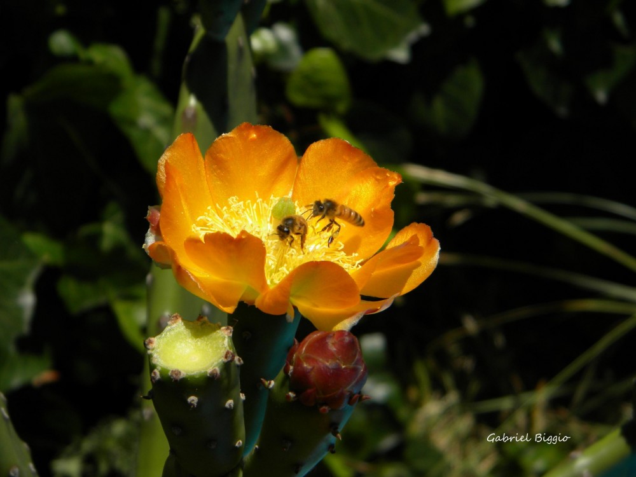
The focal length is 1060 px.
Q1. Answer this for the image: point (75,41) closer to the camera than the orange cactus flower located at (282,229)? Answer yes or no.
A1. No

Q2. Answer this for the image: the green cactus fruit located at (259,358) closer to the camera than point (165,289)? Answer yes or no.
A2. Yes

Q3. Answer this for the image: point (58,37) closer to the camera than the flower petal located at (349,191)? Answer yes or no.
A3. No

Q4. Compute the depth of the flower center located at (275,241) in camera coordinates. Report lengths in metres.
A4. That's 0.264 m.

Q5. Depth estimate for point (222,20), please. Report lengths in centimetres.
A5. It's about 26.3 cm away.

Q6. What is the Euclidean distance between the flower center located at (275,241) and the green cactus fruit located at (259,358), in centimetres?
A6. It's about 4.1 cm.

